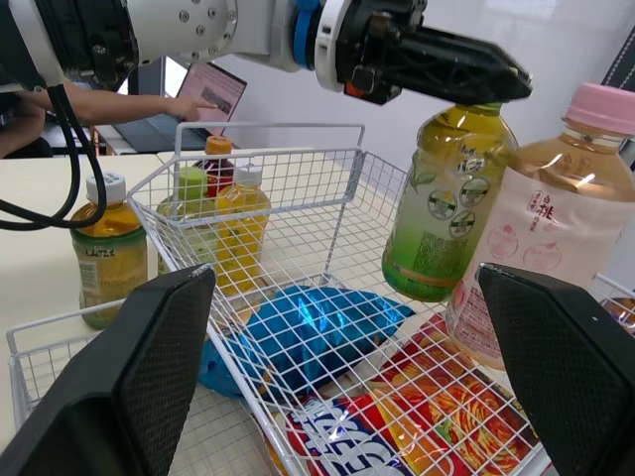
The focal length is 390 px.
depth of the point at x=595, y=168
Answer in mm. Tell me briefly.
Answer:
Measured from the camera, the point at x=595, y=168 is 171 mm away.
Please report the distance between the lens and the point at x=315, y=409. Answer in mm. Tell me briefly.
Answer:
In camera coordinates, the point at x=315, y=409 has a depth of 278 mm.
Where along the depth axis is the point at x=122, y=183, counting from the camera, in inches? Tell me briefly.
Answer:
The estimated depth of the point at x=122, y=183 from the camera is 12.9 in.
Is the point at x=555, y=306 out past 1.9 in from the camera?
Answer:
Yes
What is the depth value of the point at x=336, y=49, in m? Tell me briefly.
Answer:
The distance between the lens and the point at x=336, y=49 is 0.222 m.
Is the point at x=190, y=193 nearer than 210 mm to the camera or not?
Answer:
No
